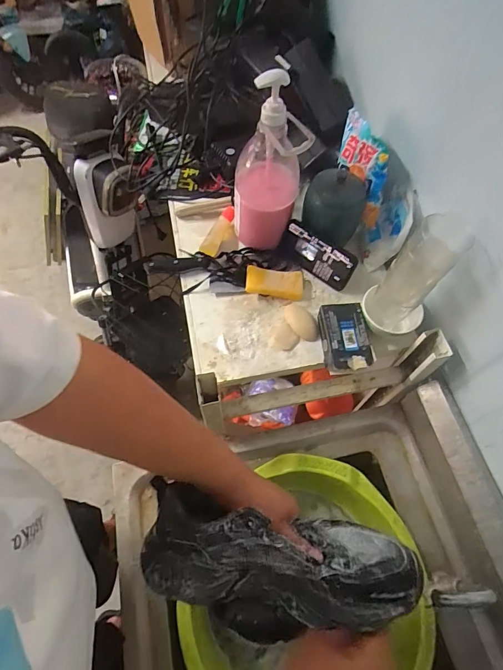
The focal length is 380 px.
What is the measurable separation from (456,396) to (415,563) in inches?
12.58

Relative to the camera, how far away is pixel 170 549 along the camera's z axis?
417 millimetres

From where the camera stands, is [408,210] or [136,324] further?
[136,324]

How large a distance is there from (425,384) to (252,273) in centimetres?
36.7

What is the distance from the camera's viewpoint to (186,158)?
872 mm

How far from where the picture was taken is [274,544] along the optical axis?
394mm

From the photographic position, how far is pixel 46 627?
0.315m

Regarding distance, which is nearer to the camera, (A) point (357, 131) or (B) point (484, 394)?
(B) point (484, 394)

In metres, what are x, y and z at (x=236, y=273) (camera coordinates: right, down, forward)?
(-0.028, -0.115, 0.719)

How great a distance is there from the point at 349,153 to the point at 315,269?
0.683ft

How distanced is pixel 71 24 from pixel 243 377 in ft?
8.162

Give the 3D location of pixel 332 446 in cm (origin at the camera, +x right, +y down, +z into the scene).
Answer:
(15.2, 20.8, 71.5)

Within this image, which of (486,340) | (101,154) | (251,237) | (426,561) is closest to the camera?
(486,340)

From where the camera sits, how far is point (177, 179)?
2.759ft

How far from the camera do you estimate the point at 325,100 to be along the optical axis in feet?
2.698

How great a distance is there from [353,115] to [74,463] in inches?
54.08

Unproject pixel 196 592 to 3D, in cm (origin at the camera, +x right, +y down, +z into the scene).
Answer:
(-5.8, 27.2, 40.3)

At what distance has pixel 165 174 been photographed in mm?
824

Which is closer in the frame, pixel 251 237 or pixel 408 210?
pixel 408 210

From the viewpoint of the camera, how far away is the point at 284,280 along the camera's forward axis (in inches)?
27.98

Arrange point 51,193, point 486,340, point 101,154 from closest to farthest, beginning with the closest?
1. point 486,340
2. point 101,154
3. point 51,193

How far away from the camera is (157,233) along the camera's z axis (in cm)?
111.9

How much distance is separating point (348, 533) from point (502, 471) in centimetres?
29.2
